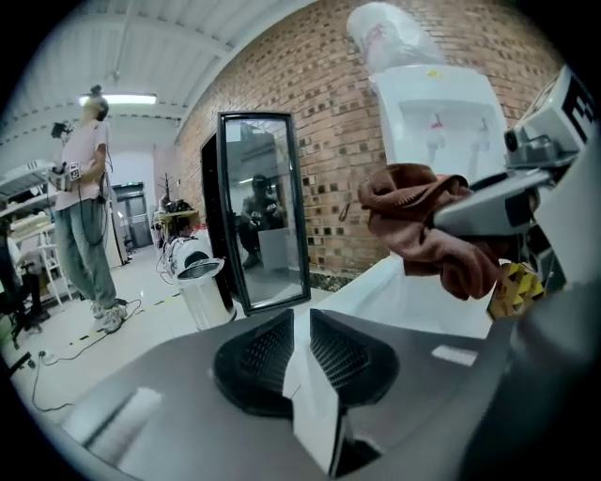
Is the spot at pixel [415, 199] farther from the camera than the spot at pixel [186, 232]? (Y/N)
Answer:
N.
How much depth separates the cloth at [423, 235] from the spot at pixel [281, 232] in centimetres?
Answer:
59.3 centimetres.
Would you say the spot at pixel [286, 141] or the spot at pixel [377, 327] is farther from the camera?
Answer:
The spot at pixel [286, 141].
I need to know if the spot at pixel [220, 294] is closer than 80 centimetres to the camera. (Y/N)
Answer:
Y.
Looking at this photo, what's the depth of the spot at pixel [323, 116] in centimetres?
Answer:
63.0 centimetres.
